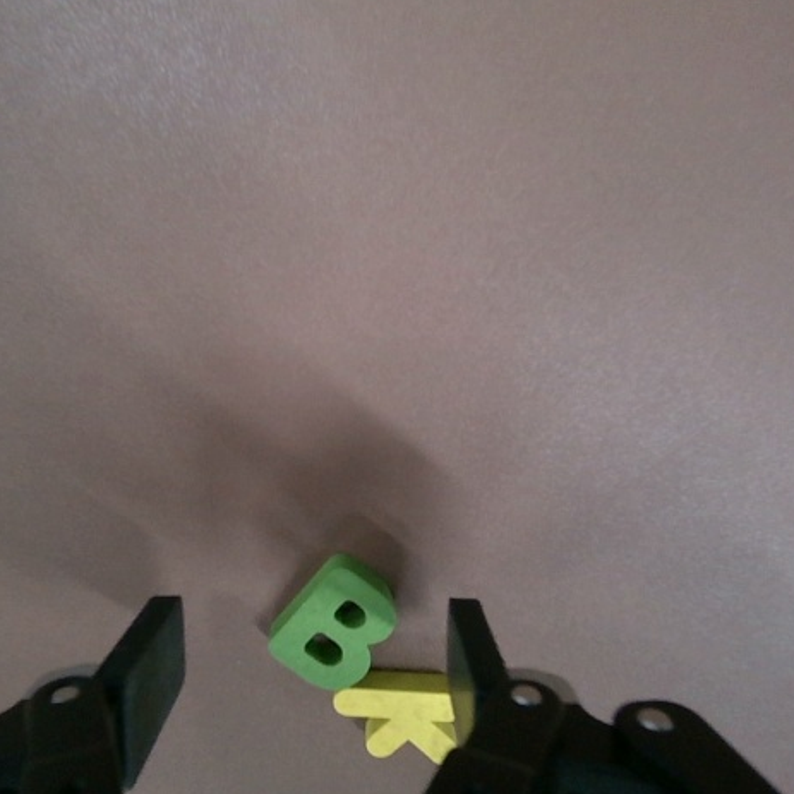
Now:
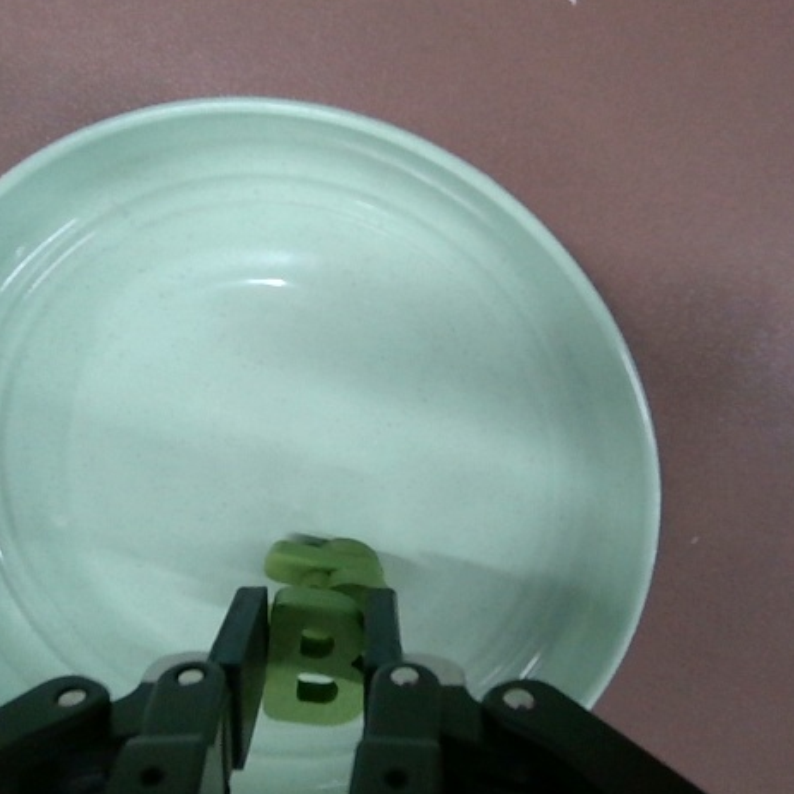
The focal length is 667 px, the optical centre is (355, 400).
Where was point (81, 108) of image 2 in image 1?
out of view
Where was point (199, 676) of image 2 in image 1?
on the gripper
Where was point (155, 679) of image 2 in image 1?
on the gripper
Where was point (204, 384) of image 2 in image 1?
out of view
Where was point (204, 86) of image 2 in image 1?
out of view
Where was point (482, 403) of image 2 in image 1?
out of view
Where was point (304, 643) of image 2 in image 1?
moved
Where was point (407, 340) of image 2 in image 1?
out of view
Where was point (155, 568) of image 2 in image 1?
out of view
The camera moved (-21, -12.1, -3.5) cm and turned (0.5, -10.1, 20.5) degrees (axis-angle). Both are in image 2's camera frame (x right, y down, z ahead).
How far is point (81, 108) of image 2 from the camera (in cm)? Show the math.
Same point in image 1: out of view, so can't triangulate
Depth by eye ≈ 17.3 cm
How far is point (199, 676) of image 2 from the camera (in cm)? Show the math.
Same point in image 1: it moves with the camera, so can't triangulate
Depth by eye ≈ 11.8 cm
